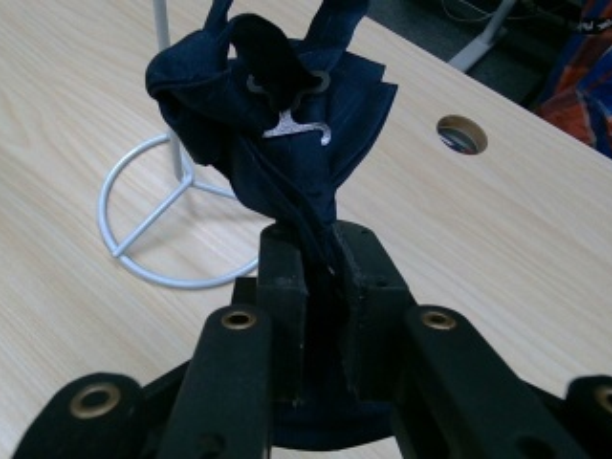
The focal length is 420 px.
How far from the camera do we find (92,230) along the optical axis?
11.13 inches

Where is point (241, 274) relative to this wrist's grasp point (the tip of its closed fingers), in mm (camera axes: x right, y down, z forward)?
(-45, 24, 172)

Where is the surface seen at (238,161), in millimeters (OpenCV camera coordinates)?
(-17, -17, 102)

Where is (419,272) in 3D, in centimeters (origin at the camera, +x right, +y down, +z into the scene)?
(8.4, 3.2, 31.7)

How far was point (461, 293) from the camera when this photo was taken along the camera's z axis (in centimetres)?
31.4

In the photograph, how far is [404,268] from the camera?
315mm

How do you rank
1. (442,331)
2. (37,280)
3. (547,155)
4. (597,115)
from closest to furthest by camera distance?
(442,331), (37,280), (547,155), (597,115)

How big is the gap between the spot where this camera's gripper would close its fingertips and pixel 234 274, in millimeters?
179

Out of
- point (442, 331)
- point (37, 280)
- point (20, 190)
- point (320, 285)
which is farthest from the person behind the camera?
point (20, 190)

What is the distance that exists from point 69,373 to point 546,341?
31.9 cm

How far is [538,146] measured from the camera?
41.3cm

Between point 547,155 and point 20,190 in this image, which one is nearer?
point 20,190

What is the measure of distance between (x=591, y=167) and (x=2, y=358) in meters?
0.502

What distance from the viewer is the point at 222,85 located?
0.283ft

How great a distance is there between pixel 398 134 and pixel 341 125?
28.9cm

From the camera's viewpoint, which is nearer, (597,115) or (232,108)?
(232,108)

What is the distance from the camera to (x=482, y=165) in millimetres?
385

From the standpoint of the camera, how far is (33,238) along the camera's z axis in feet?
0.889

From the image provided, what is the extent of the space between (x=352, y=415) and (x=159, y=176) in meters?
0.268

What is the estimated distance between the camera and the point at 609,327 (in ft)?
1.066

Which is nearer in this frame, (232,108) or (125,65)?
(232,108)

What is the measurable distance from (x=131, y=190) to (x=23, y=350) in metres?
0.129

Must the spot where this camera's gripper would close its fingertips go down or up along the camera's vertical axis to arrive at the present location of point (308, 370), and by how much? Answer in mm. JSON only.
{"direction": "down", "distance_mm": 24}

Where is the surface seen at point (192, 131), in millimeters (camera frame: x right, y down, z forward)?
(-26, -23, 94)

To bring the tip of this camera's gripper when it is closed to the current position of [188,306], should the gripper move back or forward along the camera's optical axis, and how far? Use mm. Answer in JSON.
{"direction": "forward", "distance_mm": 156}

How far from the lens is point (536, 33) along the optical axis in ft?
5.370

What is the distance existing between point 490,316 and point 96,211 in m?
0.294
